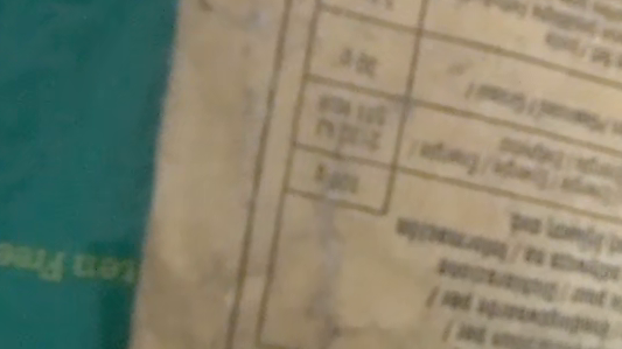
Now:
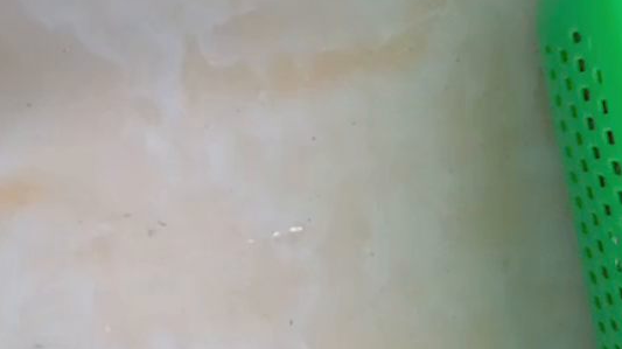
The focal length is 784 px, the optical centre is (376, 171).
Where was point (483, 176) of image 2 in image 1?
out of view
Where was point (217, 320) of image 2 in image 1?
out of view
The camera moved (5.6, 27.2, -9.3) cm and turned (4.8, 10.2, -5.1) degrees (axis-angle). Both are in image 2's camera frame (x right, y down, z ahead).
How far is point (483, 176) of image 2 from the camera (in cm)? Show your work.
In image 1: out of view, so can't triangulate
Depth by eye: about 24.0 cm
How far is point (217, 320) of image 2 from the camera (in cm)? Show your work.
In image 1: out of view, so can't triangulate
Depth by eye: about 21.4 cm
